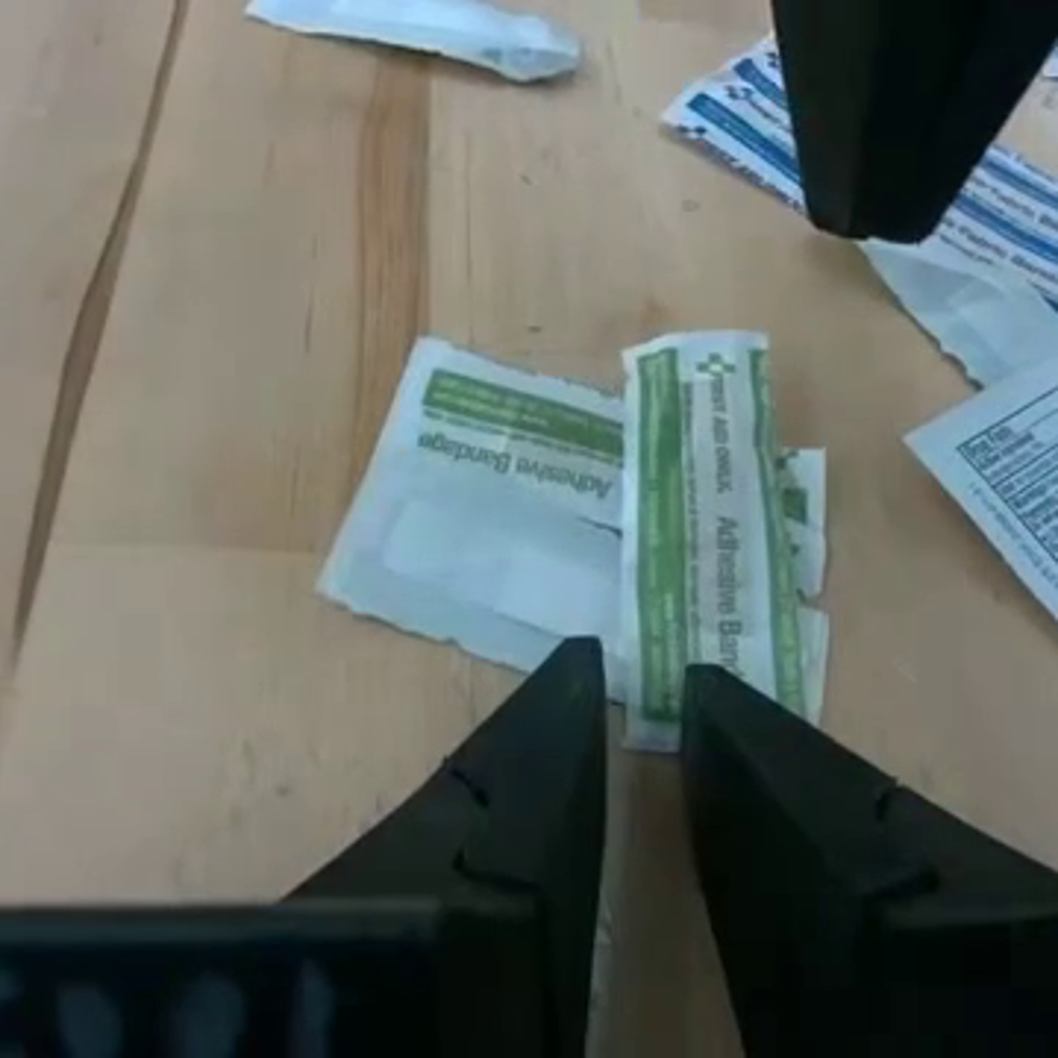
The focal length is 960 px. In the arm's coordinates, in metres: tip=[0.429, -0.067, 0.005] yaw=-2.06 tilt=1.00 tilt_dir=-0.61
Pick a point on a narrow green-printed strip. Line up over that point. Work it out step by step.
Narrow green-printed strip: at (656, 674)
Going straight down, the gripper lands at: (634, 707)
Gap right in the image ~ 0.003 m
Gap up in the image ~ 0.005 m
Image right, in the arm's axes = (cos(yaw), sin(yaw)) = (cos(-2.06), sin(-2.06)) = (-0.470, -0.883)
Image up, in the arm's axes = (-sin(yaw), cos(yaw)) = (0.883, -0.470)
Move = gap right * image right + gap up * image up = 0.003 * (-0.470, -0.883) + 0.005 * (0.883, -0.470) = (0.003, -0.005) m
Target = tip + move = (0.429, -0.067) + (0.003, -0.005) = (0.432, -0.072) m
Distance to move = sqrt(0.003**2 + (-0.005)**2) = 0.006 m
Lined up to begin with (within 0.02 m)? 0.006 < 0.02, so yes
